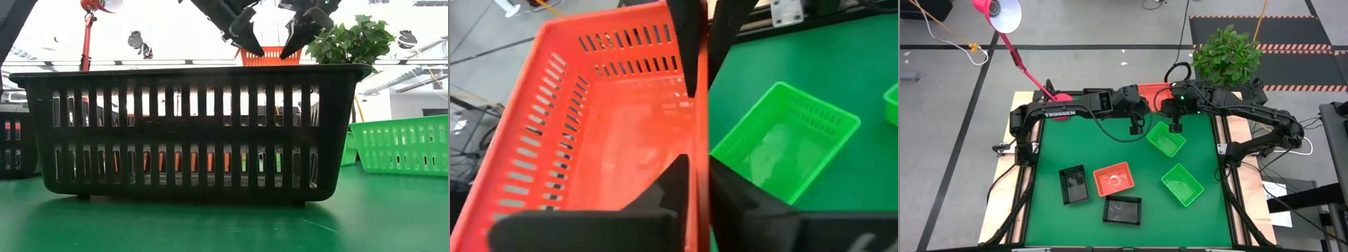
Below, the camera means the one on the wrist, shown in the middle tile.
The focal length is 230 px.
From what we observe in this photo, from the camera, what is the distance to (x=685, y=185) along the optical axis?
7.3 centimetres

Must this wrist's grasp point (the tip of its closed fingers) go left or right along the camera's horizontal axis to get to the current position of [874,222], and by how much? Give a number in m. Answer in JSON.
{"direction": "right", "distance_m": 0.021}

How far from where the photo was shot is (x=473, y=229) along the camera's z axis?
12.2 cm

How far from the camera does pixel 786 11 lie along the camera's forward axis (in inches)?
16.18

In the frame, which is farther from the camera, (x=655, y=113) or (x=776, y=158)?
(x=776, y=158)

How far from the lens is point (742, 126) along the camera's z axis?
1.043ft

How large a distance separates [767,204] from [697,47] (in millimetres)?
81

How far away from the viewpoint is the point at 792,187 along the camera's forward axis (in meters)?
0.300

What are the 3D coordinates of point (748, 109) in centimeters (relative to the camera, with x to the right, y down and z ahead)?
(11.9, -3.1, 37.6)

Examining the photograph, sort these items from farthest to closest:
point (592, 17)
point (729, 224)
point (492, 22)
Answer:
point (492, 22), point (592, 17), point (729, 224)

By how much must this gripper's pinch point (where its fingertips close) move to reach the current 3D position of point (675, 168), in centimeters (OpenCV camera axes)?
(-1.0, -0.3, -2.1)

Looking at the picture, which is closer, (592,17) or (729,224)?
(729,224)

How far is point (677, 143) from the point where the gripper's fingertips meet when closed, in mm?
79

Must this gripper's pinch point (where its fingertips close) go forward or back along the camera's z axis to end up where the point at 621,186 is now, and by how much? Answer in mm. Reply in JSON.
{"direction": "forward", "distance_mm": 73}

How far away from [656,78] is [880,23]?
38.8cm

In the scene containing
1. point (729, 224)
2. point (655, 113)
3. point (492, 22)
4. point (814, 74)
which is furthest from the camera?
point (492, 22)

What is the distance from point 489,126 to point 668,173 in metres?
2.733

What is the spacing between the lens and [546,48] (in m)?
0.174

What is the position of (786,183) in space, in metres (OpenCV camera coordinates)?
(0.149, 0.075, 0.306)

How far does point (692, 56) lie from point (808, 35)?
38.2cm

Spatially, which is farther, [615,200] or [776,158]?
[776,158]

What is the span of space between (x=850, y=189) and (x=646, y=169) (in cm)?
25.9

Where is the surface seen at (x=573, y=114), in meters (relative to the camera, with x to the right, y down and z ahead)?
(-0.089, -0.013, 0.199)

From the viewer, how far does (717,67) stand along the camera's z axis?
119 mm

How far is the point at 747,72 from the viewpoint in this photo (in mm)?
410

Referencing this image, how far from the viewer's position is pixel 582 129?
8.14 inches
